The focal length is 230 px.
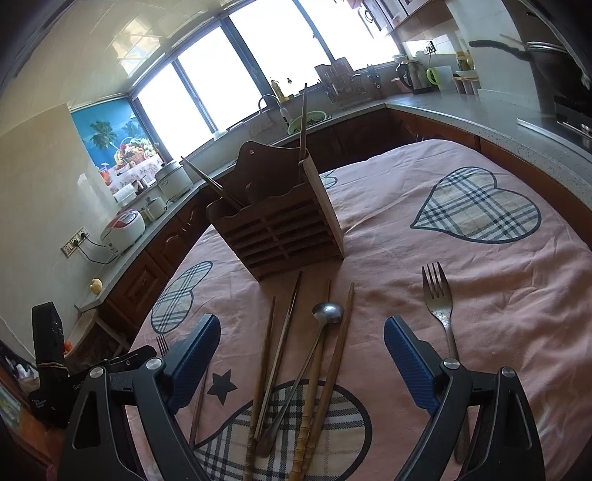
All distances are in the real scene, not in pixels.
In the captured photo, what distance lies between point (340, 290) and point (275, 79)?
2.114 m

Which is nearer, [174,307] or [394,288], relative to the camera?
[394,288]

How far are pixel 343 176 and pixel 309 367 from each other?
1.482ft

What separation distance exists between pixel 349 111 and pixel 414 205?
1276 millimetres

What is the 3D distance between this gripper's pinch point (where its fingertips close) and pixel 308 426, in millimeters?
108

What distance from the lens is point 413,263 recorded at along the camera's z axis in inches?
9.41

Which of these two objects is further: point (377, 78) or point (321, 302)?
point (377, 78)

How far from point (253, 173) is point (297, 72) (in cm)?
193.8

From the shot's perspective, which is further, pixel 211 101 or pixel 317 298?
pixel 211 101

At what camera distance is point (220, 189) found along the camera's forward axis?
321mm

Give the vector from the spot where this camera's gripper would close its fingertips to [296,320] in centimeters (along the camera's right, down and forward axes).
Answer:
(-0.6, 4.1, 12.8)

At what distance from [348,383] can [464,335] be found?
11.0 cm

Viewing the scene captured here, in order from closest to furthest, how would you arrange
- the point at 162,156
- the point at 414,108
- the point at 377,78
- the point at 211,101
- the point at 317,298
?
the point at 317,298 < the point at 414,108 < the point at 377,78 < the point at 211,101 < the point at 162,156

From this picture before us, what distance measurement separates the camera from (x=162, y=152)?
81.08 inches

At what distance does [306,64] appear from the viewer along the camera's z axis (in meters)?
1.495

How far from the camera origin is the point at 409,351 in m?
0.082

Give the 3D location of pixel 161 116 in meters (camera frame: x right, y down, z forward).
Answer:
(-1.546, -1.529, 1.845)

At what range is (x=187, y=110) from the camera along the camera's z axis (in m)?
1.821

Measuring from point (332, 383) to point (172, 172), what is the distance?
6.324 feet

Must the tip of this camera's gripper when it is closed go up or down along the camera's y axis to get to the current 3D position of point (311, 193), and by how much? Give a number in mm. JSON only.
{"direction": "up", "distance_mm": 105}

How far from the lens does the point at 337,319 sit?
0.228 metres

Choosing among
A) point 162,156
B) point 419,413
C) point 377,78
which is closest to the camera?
point 419,413

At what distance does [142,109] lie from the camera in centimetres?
172.7

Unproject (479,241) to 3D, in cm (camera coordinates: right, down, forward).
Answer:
(21.0, -1.5, 20.7)

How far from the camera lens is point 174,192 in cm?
164.3

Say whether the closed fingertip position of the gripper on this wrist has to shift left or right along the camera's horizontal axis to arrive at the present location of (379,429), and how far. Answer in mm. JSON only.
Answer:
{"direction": "right", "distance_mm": 59}

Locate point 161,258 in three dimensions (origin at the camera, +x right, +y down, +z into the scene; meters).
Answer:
(-0.802, 0.024, 1.140)
